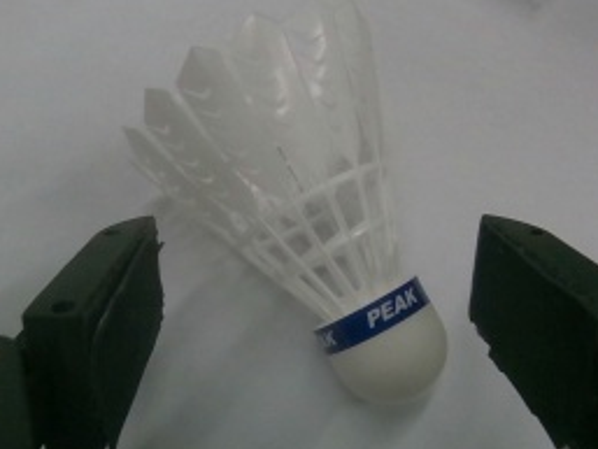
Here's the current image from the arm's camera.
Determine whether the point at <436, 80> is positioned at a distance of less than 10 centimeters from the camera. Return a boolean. False
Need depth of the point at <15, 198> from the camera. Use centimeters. 13.0 centimeters
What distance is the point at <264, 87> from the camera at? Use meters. 0.084 meters
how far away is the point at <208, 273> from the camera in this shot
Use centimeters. 13.1 centimeters
